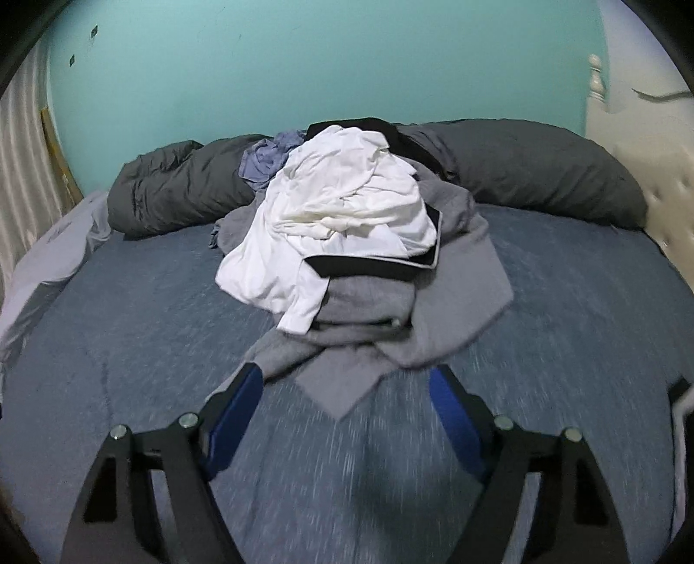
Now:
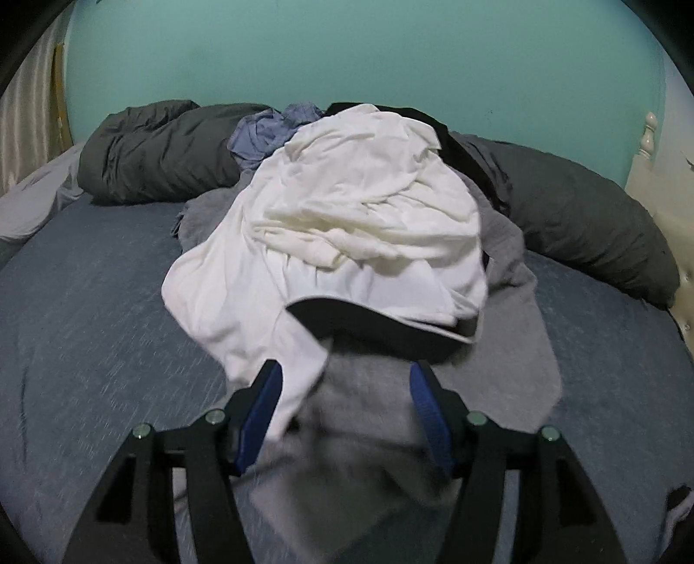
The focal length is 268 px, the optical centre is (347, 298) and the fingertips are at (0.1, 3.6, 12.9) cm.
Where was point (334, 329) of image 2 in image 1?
[332, 267]
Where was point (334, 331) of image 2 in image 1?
[331, 269]
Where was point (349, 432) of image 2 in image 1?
[348, 322]
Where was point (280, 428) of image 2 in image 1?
[307, 327]
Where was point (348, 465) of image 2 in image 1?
[351, 343]
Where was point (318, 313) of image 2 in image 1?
[319, 262]
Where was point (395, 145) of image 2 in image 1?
[355, 154]
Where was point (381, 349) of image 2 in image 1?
[361, 274]
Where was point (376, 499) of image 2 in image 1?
[373, 364]
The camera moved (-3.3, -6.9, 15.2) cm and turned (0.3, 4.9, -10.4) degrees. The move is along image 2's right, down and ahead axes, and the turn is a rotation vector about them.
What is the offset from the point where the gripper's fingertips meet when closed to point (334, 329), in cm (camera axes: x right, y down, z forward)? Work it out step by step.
In image 1: (332, 267)
Lens distortion: small
With the camera's turn undone = (332, 267) rotated by (-0.3, -4.9, 10.4) degrees = (315, 264)
Shift in y = 264 − 329 = -65 px
Pixels from centre = 264 − 298 = -34 px
Depth = (focal length × move down − pixels from centre × move ahead) / shift = (268 × (-6.9) − (-34) × 15.2) / (-65) = (-1849.2 − (-516.8)) / (-65) = -1332.4 / (-65) = 20.5 cm
Right of the camera = (x − centre x) × depth / focal length = (334 − 347) × 20.5 / 268 = -1.0 cm
Down from the camera = (y − centre y) × depth / focal length = (329 − 298) × 20.5 / 268 = 2.4 cm
Offset = (right, down, depth) − fingertips = (-1.0, 2.4, 20.5) − (0.1, 3.6, 12.9) = (-1.1, -1.2, 7.6) cm
Between the fingers? no
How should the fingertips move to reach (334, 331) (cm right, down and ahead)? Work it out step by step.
In image 1: (331, 269)
Lens distortion: small
With the camera's turn undone = (331, 269) rotated by (-0.3, -4.9, 10.4) degrees = (313, 266)
Shift in y = 266 − 331 = -65 px
Pixels from centre = 266 − 298 = -32 px
Depth = (focal length × move down − pixels from centre × move ahead) / shift = (268 × (-6.9) − (-32) × 15.2) / (-65) = (-1849.2 − (-486.4)) / (-65) = -1362.8 / (-65) = 21.0 cm
Right of the camera = (x − centre x) × depth / focal length = (334 − 347) × 21.0 / 268 = -1.0 cm
Down from the camera = (y − centre y) × depth / focal length = (331 − 298) × 21.0 / 268 = 2.6 cm
Offset = (right, down, depth) − fingertips = (-1.0, 2.6, 21.0) − (0.1, 3.6, 12.9) = (-1.1, -1.0, 8.1) cm
Between the fingers? no
